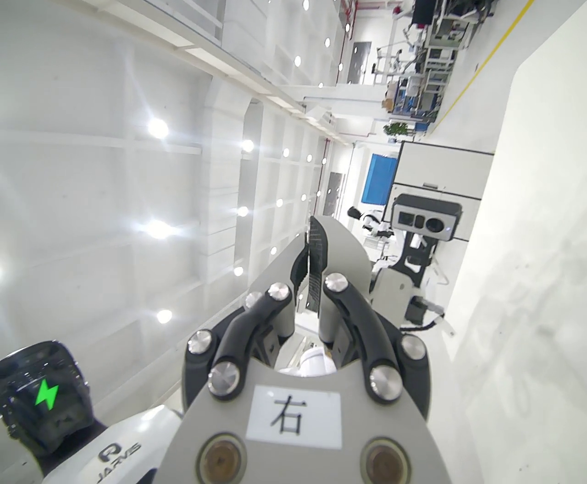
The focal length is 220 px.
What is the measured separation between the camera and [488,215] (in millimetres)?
408

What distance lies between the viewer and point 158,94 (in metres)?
2.76

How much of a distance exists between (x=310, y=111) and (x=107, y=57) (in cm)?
343.3

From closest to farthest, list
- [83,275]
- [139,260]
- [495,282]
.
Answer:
[495,282] < [83,275] < [139,260]

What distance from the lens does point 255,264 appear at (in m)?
4.87

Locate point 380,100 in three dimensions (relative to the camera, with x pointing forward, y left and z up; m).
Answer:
(4.238, -1.834, 2.552)

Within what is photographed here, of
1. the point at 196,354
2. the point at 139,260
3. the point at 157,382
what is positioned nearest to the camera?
the point at 196,354

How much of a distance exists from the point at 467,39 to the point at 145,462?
518.7 cm

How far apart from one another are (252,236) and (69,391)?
419.5 centimetres

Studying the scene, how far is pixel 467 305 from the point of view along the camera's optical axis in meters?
0.42

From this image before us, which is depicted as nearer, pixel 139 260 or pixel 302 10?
pixel 139 260

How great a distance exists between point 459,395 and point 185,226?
366.7 centimetres

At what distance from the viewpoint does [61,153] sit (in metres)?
2.13

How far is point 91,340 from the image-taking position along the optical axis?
8.798ft

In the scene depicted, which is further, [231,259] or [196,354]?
[231,259]

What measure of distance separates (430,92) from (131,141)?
5219mm

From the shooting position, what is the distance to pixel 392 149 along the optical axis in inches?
212.87

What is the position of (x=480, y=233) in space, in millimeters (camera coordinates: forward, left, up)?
(428, -390, -6)

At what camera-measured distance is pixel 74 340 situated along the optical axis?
2514 millimetres

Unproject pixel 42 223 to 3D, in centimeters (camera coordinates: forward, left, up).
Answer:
(212.2, 249.6, 7.7)

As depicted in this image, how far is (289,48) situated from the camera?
13.435 feet

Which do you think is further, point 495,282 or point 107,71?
point 107,71

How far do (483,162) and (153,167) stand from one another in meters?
3.46
